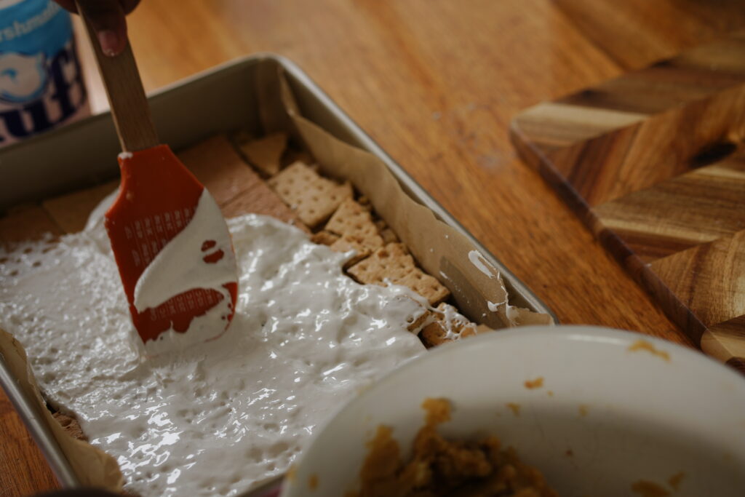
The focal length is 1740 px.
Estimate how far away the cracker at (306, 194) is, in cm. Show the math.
Edge pixels: (288, 165), (332, 213)
Actual span: about 3.7 cm
Span in pixels = sqrt((332 - 288)^2 + (213 - 165)^2) = 65 px
Distance = focal length * actual span / span in pixels = 1740 * 3.7 / 65 = 99.0 cm
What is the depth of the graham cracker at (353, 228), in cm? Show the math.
Edge pixels: (344, 201), (370, 254)
Actual span: about 3.3 cm
Span in pixels = sqrt((370 - 344)^2 + (254 - 201)^2) = 59 px
Distance = focal length * actual span / span in pixels = 1740 * 3.3 / 59 = 97.3 cm
